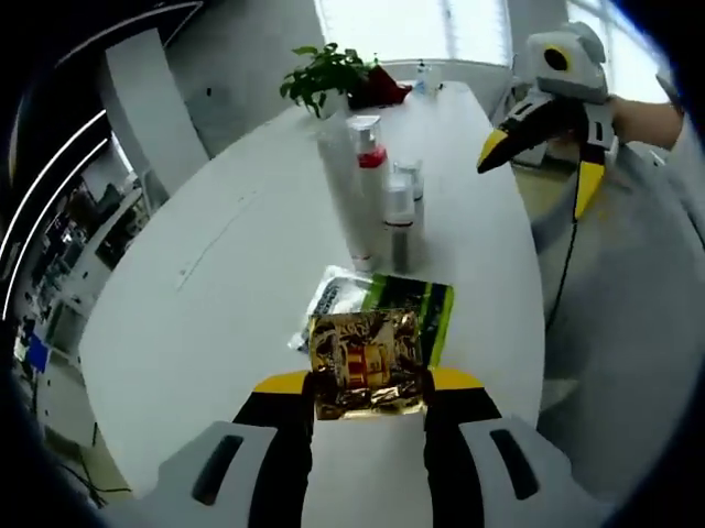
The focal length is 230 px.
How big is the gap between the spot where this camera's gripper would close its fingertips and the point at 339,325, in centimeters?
1.9

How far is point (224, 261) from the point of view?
37.2cm

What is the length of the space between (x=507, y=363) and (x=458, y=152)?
1.501ft

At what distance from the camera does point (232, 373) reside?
0.779 ft

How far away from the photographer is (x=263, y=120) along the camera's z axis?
2.346 meters

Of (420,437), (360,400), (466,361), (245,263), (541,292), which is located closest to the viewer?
(360,400)

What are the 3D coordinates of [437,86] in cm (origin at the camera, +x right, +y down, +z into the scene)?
(45.1, -99.9, 97.5)

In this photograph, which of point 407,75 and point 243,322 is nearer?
point 243,322

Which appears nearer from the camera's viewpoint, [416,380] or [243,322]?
[416,380]

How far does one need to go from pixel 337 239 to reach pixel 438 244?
5.75 inches

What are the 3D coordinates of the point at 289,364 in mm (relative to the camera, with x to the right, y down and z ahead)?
(-76, 113, 236)

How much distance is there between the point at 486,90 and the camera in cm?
143.1

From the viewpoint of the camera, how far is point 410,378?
110 millimetres

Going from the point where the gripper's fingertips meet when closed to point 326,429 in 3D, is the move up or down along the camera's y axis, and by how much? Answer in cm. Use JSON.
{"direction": "down", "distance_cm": 11.2}

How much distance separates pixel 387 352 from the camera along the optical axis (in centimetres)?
11.6

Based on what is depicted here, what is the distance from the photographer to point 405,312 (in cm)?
12.4

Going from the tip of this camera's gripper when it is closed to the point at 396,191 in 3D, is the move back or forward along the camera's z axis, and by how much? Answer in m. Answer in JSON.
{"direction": "forward", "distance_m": 0.073}

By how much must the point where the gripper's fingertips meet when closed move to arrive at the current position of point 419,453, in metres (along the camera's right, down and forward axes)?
(0.059, 0.123, 0.031)

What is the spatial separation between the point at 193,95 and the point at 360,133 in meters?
3.619

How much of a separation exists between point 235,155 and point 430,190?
0.821m

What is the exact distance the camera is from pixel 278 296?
0.299 m

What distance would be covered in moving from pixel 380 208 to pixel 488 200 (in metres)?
0.223

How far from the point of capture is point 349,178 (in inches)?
7.66

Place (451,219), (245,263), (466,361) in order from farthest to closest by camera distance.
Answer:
(245,263)
(451,219)
(466,361)

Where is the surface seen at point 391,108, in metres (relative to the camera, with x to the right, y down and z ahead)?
(0.136, -0.623, 0.779)

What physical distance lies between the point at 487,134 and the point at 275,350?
28.11 inches
